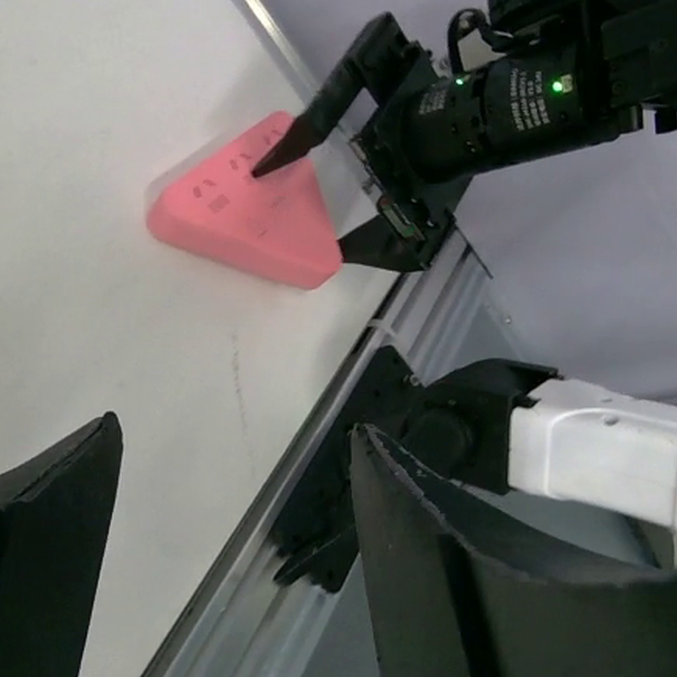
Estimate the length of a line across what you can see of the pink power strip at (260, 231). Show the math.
Real size ≈ 10.9 cm
Edges: (210, 158), (298, 286)
Apparent size = sqrt((298 - 210)^2 + (286 - 158)^2) = 155 px
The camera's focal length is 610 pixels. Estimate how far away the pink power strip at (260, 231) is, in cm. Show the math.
Distance from the camera = focal length * real size / apparent size = 610 * 10.9 / 155 = 42.9 cm
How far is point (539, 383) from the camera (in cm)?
36.1
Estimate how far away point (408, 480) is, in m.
0.104
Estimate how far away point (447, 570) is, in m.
0.076
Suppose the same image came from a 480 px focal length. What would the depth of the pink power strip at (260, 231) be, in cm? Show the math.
Distance from the camera = focal length * real size / apparent size = 480 * 10.9 / 155 = 33.8 cm
